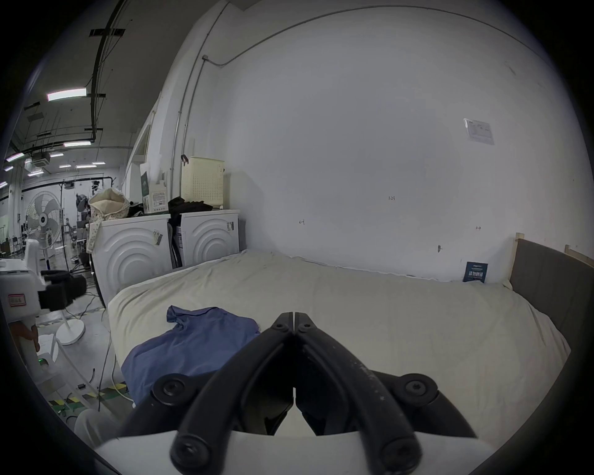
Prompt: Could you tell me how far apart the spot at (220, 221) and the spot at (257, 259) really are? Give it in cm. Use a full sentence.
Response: A string stretched from the spot at (220, 221) to the spot at (257, 259) would measure 48.6 cm.

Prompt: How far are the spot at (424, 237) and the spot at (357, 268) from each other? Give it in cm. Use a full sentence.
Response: The 3D distance between the spot at (424, 237) and the spot at (357, 268) comes to 48.9 cm.

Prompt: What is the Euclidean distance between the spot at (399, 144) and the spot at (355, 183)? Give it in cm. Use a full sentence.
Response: In the real scene, the spot at (399, 144) and the spot at (355, 183) are separated by 39.7 cm, point to point.

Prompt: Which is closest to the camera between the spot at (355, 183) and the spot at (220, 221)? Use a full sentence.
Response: In this photo, of the spot at (355, 183) and the spot at (220, 221), the one closer to the camera is the spot at (355, 183).

